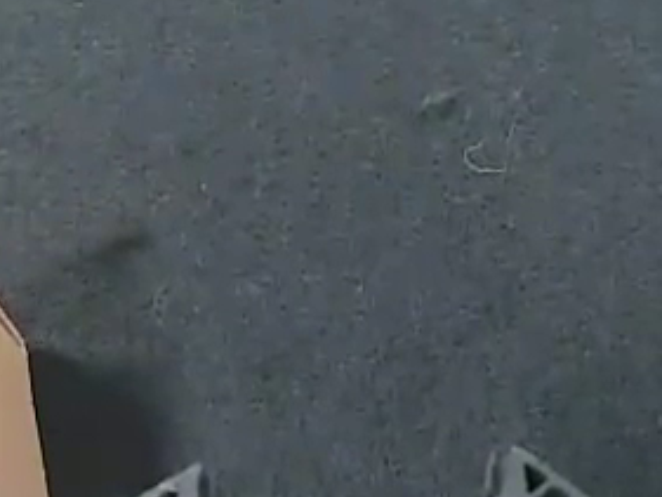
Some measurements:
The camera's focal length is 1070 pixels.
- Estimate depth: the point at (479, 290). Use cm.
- 24.9 centimetres
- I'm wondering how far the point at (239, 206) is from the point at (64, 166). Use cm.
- 5.2 centimetres
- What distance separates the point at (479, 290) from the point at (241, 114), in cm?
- 8.4 centimetres
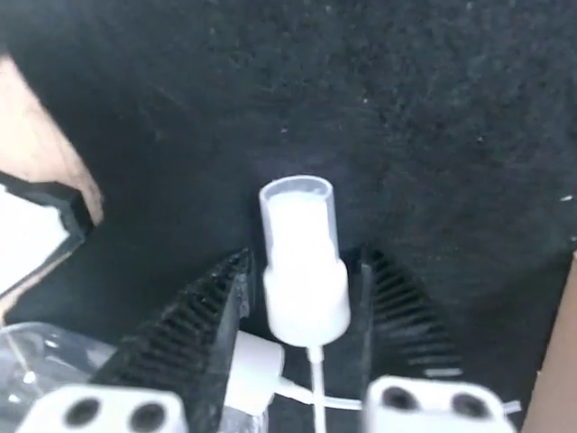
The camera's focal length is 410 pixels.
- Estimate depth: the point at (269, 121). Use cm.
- 9.7 centimetres
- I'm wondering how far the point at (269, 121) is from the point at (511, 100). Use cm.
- 5.5 centimetres
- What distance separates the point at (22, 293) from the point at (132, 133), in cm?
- 7.1 centimetres
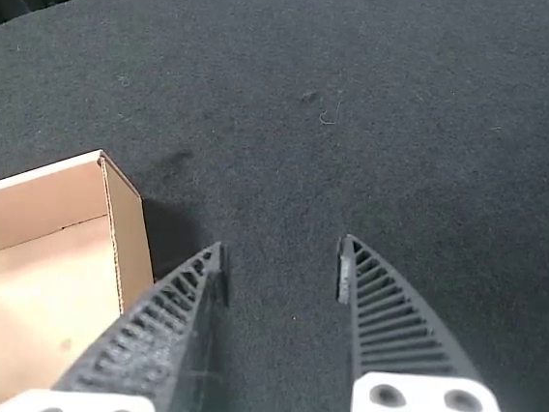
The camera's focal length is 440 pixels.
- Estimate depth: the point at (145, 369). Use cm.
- 8.7 centimetres
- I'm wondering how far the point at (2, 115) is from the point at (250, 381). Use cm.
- 25.6 centimetres
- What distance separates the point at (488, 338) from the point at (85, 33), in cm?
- 33.7 centimetres
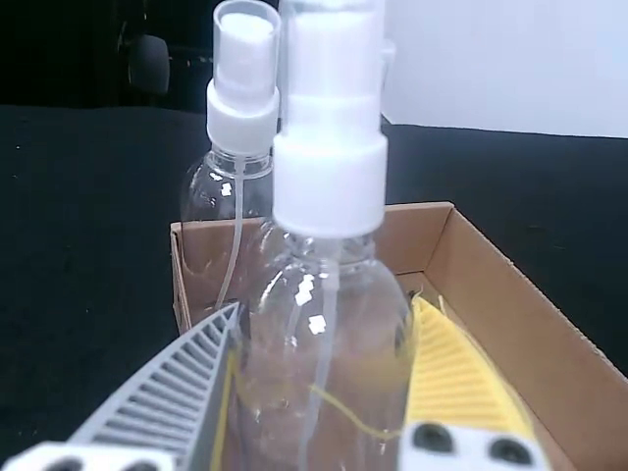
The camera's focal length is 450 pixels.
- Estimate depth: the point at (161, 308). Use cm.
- 23.2 centimetres
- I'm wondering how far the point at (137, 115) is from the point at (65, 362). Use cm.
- 25.5 centimetres
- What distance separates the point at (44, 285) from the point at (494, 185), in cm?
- 37.9 centimetres
